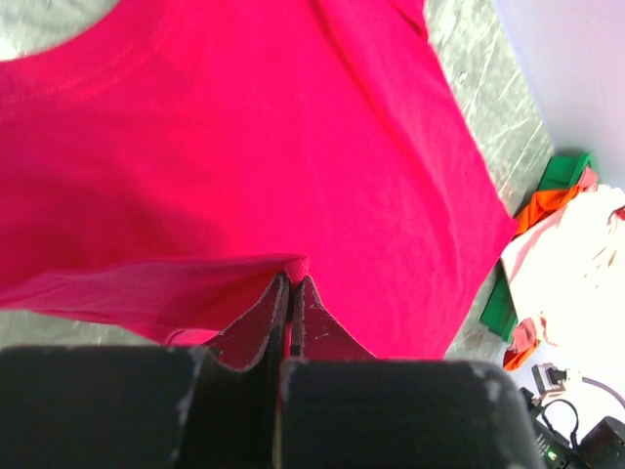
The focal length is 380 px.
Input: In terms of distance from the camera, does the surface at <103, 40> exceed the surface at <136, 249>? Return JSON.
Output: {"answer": false}
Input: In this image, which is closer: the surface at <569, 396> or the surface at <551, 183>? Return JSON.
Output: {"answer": "surface at <569, 396>"}
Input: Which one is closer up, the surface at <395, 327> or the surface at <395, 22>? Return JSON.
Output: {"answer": "surface at <395, 22>"}
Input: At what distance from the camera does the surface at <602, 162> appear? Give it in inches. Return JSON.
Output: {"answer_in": 27.3}
